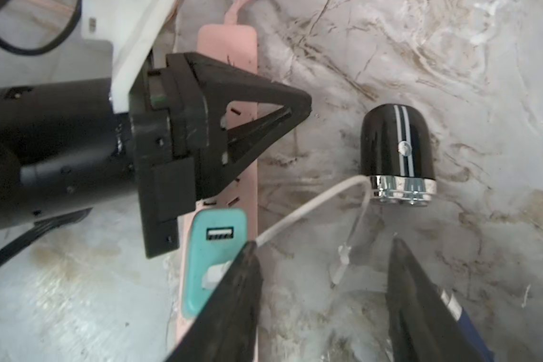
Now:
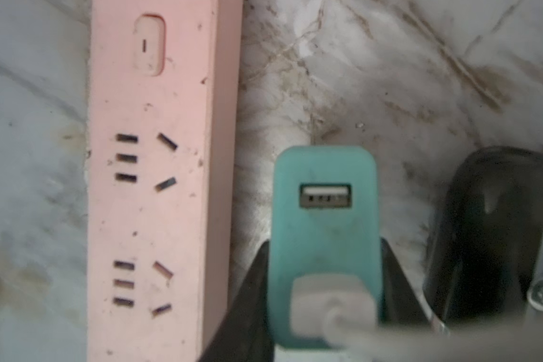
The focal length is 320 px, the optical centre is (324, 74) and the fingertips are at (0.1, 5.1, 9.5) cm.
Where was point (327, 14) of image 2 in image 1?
[294, 67]
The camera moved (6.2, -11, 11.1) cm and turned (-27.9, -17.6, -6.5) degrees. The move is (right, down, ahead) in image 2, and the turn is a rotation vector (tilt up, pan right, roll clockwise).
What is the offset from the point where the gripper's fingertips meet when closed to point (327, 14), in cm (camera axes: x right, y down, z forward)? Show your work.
Match in image 1: (294, 67)
Lens distortion: small
Corrected for the turn = (294, 67) rotated by (27.9, 17.6, 6.5) degrees = (410, -106)
Disparity in y = -106 - 14 = -120 px
Pixels from centre = -106 - 74 = -180 px
Depth = (focal length × move down - pixels from centre × move ahead) / disparity = (320 × (-11) - (-180) × 11.1) / (-120) = (-3520 - (-1998)) / (-120) = -1522 / (-120) = 12.7 cm
Right of the camera ≈ 0.1 cm
Down from the camera ≈ -2.2 cm
Offset = (right, down, depth) - fingertips = (0.1, -2.2, 12.7) - (0.1, 5.1, 9.5) = (0.0, -7.3, 3.2) cm
Would the fingertips close on that exact spot? no
